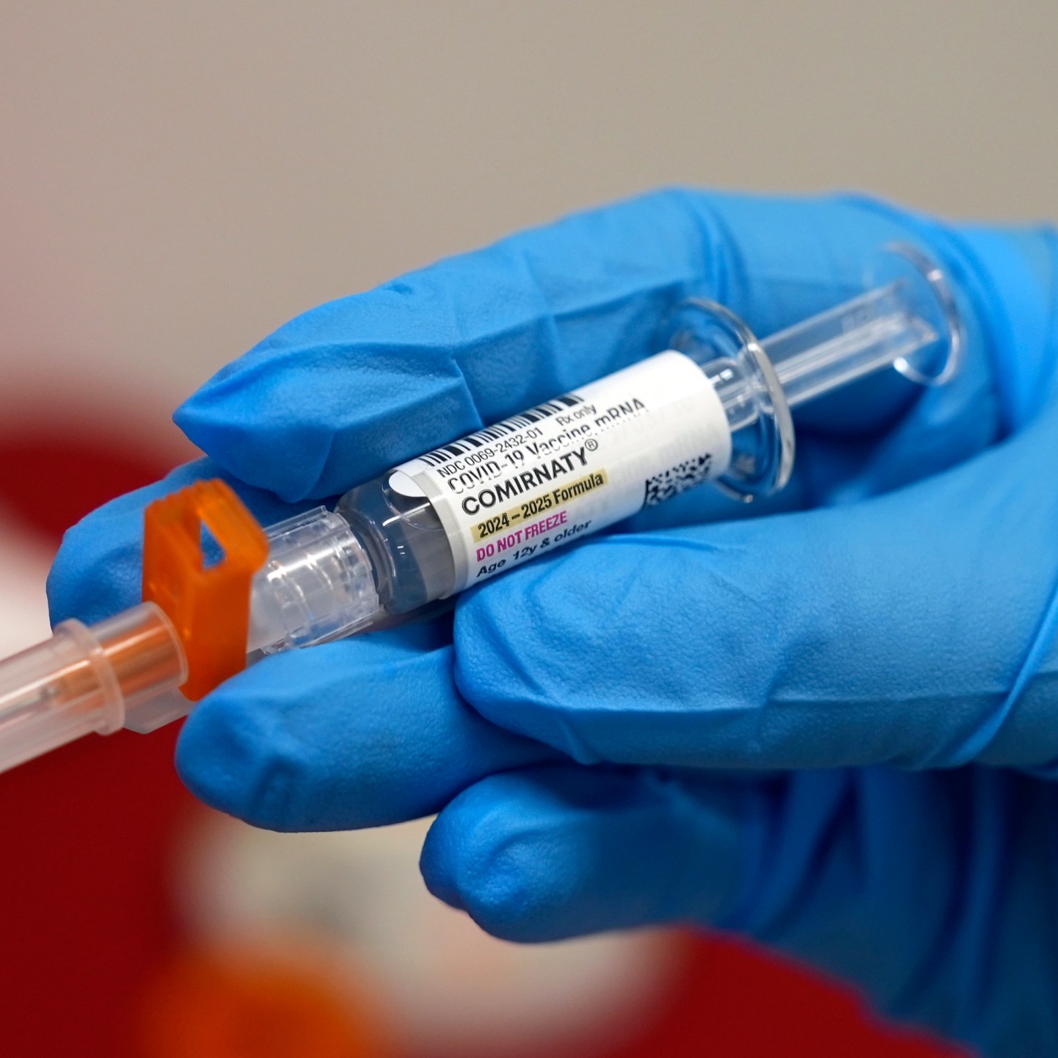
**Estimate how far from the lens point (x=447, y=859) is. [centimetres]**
About 15.4 centimeters.

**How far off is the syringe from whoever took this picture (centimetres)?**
About 15.0 centimeters.

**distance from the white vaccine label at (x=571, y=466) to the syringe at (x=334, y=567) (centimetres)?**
About 2.1 centimeters.

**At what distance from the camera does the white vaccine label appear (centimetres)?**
About 15.2 centimeters.

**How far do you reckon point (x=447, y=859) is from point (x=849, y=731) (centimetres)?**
About 3.6 centimeters.

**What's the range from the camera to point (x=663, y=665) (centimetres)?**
About 15.0 centimeters.

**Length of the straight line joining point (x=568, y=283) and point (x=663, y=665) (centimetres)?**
About 4.0 centimeters.

